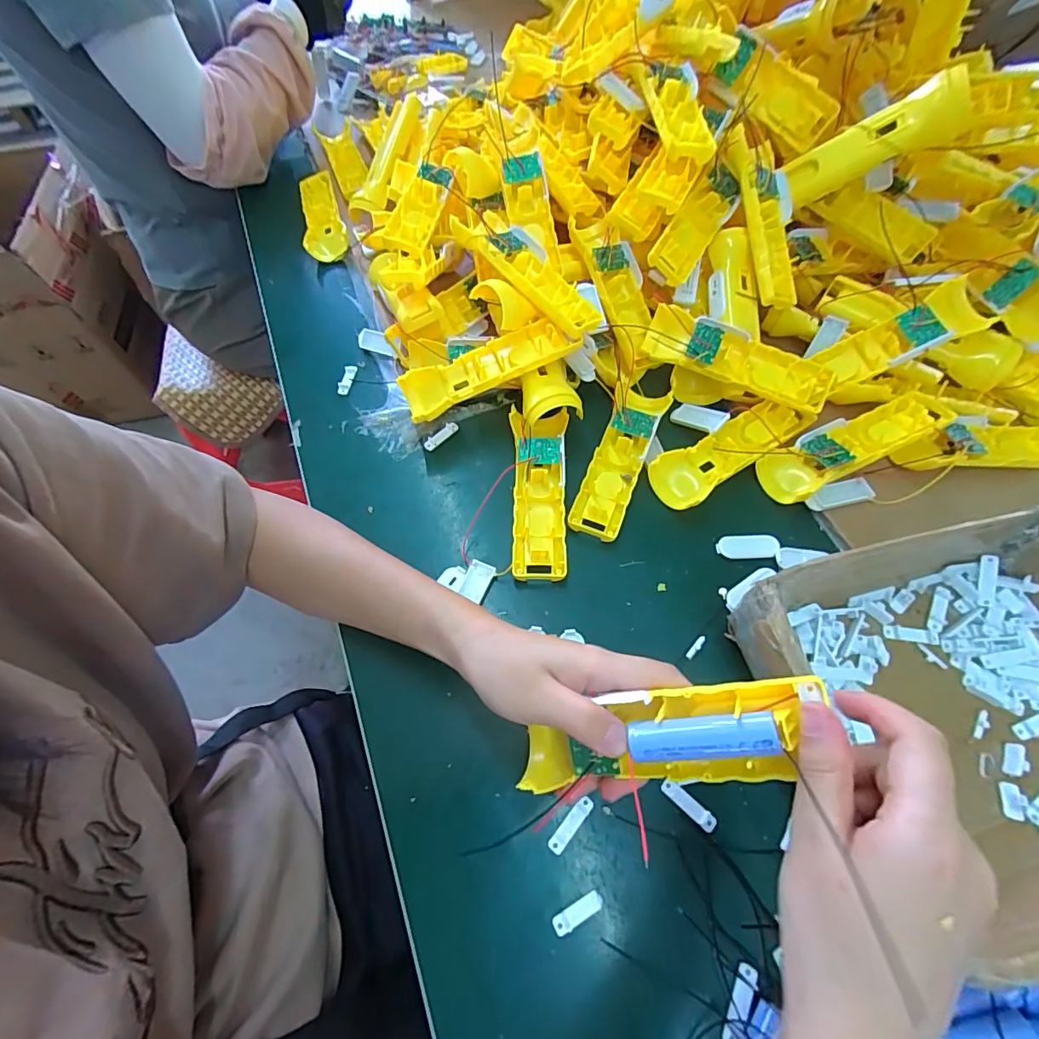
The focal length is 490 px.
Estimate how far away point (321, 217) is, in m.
0.587
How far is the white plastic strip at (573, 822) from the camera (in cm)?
30.8
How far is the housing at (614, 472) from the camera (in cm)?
42.7
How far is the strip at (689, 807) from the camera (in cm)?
31.2
